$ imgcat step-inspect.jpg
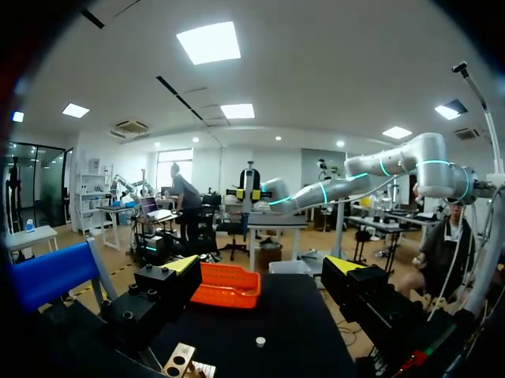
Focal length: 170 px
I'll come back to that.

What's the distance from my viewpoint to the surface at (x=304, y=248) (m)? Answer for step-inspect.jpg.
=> approximately 3.1 meters
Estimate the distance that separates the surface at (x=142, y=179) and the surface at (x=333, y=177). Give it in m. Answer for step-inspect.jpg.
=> approximately 3.2 meters
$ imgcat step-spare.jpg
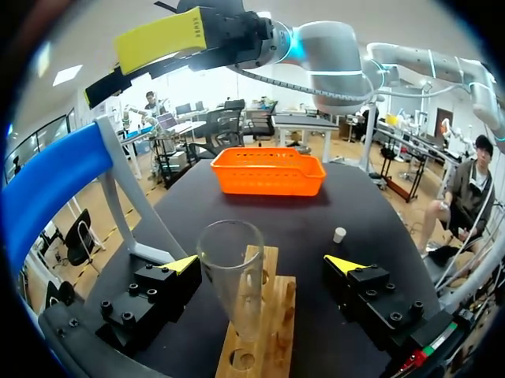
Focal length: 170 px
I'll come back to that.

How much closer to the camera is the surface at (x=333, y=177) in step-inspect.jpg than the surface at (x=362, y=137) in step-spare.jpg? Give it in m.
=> 1.6 meters
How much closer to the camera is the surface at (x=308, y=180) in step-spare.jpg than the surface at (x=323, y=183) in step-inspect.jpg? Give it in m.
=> 0.3 meters
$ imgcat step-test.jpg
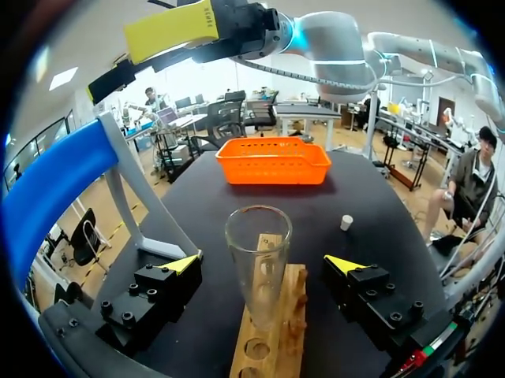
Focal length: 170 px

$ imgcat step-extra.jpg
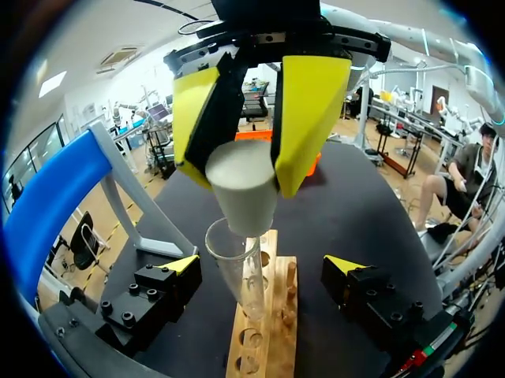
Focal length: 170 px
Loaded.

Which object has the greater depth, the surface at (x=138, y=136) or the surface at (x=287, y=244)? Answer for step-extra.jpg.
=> the surface at (x=138, y=136)
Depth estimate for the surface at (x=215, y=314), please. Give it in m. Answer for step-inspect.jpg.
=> approximately 0.4 meters
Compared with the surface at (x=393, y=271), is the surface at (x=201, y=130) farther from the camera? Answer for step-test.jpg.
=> yes
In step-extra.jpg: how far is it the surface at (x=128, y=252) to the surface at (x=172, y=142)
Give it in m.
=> approximately 2.5 meters
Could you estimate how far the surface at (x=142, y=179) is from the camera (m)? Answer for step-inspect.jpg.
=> approximately 2.5 meters
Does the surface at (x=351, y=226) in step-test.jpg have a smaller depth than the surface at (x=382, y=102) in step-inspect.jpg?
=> yes
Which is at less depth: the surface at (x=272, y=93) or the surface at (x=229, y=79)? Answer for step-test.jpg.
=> the surface at (x=272, y=93)
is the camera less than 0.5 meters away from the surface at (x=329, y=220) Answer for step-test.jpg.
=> yes
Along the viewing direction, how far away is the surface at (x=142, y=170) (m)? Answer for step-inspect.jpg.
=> approximately 2.5 meters
